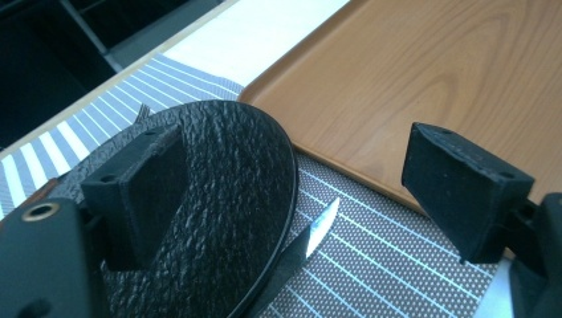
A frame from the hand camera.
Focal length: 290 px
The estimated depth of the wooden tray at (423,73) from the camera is 22.0 cm.
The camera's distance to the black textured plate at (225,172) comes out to 20.3 cm.
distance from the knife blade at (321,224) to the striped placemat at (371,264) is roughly 3.6 cm
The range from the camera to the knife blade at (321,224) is 17.0 cm.
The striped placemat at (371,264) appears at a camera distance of 14.8 cm.
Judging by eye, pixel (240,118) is 22.7 cm from the camera.
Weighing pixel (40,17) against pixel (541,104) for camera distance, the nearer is pixel (541,104).
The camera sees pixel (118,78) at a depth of 45.2 cm.
